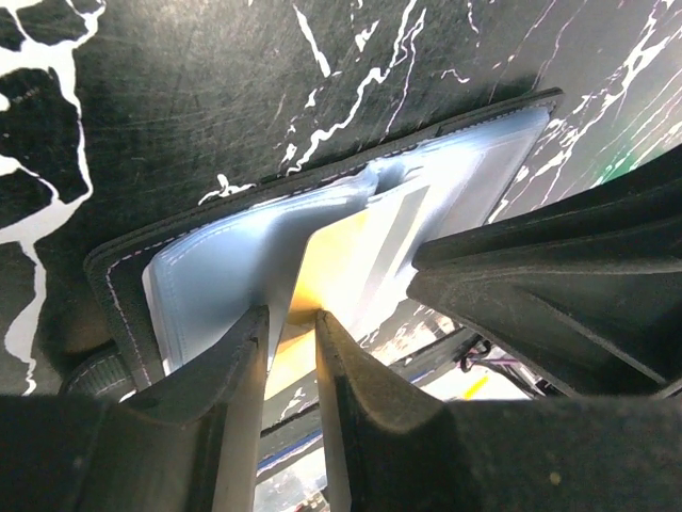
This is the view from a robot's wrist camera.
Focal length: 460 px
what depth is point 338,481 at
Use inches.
3.2 in

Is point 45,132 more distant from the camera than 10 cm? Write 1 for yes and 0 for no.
0

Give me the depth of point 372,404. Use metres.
0.073 m

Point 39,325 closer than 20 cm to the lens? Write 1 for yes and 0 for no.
1

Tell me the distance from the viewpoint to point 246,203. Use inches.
4.3 in

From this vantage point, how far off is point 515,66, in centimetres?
14.2 cm

